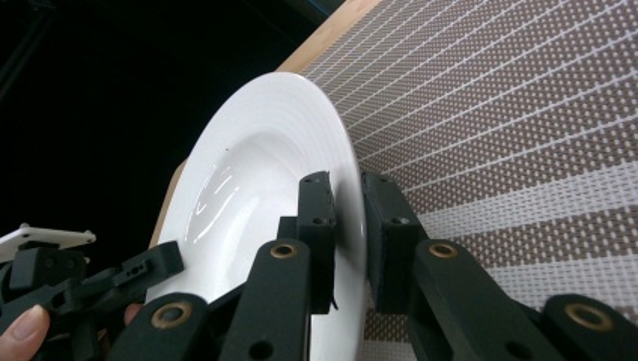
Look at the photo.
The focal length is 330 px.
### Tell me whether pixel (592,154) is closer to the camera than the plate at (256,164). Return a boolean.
true

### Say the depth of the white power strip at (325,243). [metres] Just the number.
white power strip not visible

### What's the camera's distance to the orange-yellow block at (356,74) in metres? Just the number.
can't see any orange-yellow block

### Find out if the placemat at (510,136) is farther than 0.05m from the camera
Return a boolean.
true

